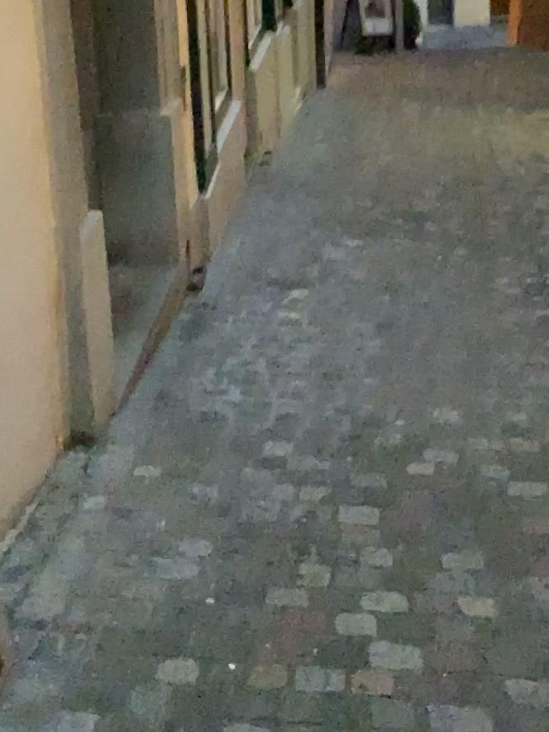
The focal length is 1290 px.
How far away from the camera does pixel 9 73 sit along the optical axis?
9.52ft

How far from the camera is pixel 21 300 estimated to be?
3050 millimetres

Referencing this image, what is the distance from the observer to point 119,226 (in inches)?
170

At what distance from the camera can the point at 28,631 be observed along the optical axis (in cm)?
255

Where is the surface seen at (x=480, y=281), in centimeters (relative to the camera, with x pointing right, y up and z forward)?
(79, 32, 495)

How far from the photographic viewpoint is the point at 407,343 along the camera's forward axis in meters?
4.27

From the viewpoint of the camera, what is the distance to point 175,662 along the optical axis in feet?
8.04

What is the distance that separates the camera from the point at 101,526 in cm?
300

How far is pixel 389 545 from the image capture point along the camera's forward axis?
2.93 metres

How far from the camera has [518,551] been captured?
2911 mm

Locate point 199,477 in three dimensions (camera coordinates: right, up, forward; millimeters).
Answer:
(-185, -272, 3265)

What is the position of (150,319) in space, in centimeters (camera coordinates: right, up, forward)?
(-42, 16, 439)
